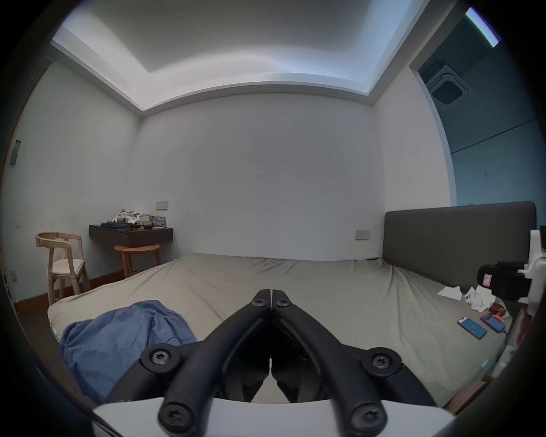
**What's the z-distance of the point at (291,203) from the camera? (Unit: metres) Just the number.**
1.5

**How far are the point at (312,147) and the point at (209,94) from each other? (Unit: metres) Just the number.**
1.4

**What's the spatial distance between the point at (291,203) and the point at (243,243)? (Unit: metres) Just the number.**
0.6

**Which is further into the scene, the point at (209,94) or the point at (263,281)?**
point at (209,94)

